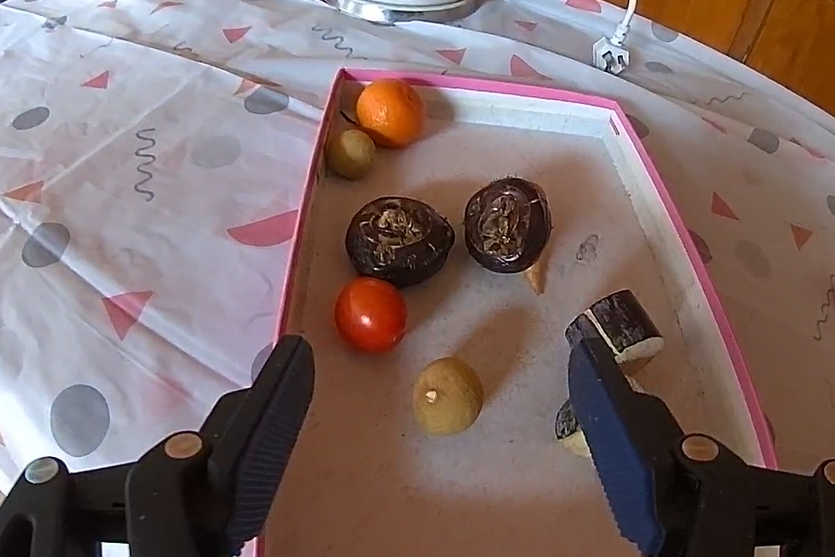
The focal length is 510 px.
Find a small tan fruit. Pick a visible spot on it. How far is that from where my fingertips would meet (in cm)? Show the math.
Where the fingertips would meet: at (438, 343), depth ≈ 13.1 cm
Small tan fruit: at (350, 151), depth ≈ 26.0 cm
Ahead = object depth - fingertip depth = 26.0 - 13.1 = 12.9 cm
Right of the fingertips ≈ -4.6 cm
Down from the fingertips ≈ -6.5 cm
Distance = sqrt(ahead^2 + right^2 + down^2) = sqrt(12.9^2 + (-4.6)^2 + (-6.5)^2) = 15.2 cm
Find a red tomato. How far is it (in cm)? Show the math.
Pixel: (370, 315)
Edge pixels: (364, 352), (377, 278)
Apparent span = sqrt((377 - 364)^2 + (352 - 278)^2) = 75 px
Real span ≈ 2.9 cm
Depth = focal length * real span / apparent span = 510 * 2.9 / 75 = 19.7 cm
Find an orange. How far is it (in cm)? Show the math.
Pixel: (392, 111)
Edge pixels: (355, 113), (425, 113)
Apparent span = 425 - 355 = 70 px
Real span ≈ 4.0 cm
Depth = focal length * real span / apparent span = 510 * 4.0 / 70 = 29.1 cm
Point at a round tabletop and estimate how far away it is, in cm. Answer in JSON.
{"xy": [53, 161], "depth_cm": 25.0}
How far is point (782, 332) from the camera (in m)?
0.245
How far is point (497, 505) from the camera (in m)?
0.161
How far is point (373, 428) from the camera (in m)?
0.177
